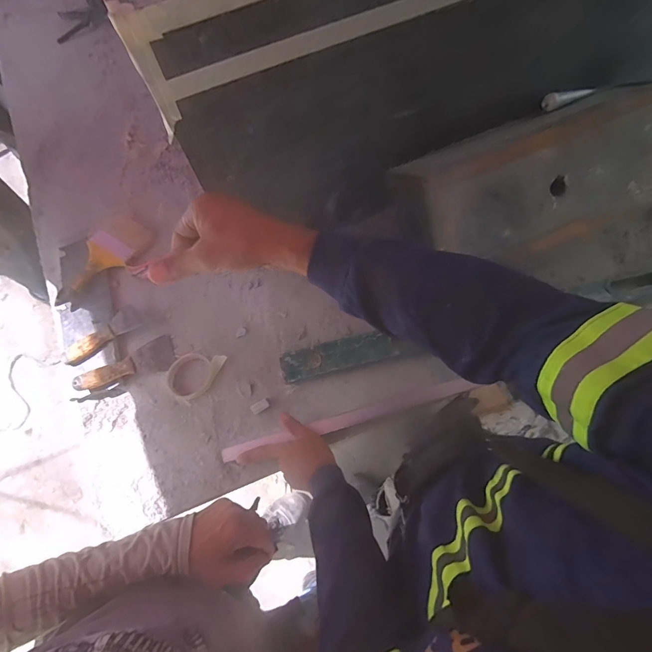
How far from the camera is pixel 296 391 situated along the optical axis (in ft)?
2.35

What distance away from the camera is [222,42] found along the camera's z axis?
1.251 feet

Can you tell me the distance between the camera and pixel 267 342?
0.75 meters

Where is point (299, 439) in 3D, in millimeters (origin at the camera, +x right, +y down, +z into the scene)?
(-44, 192, 636)

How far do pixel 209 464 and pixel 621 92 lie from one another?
38.60 inches

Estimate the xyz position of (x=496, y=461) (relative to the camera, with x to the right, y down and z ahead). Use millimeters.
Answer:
(186, 148, 410)

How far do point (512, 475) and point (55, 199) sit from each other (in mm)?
1051

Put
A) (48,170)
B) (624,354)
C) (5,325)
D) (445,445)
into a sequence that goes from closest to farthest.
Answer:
1. (624,354)
2. (445,445)
3. (48,170)
4. (5,325)

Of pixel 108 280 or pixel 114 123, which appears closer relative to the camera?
pixel 108 280

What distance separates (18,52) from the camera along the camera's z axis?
3.317ft

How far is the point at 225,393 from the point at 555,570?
60.0cm

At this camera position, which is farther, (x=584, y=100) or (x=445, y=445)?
(x=584, y=100)

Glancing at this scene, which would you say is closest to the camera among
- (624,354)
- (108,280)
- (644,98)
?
(624,354)

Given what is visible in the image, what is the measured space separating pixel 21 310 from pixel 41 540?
0.91 meters

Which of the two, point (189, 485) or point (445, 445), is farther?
point (189, 485)

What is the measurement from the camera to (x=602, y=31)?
2.520ft

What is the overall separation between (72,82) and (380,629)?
1.31 metres

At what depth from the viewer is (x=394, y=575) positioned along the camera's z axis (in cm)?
45.7

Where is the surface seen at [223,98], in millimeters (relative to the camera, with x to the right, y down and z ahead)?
(-121, -268, 440)

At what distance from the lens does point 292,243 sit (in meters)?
0.35

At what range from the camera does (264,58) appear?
0.41 metres

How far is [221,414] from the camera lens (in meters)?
0.72

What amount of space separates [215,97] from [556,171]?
0.57 m
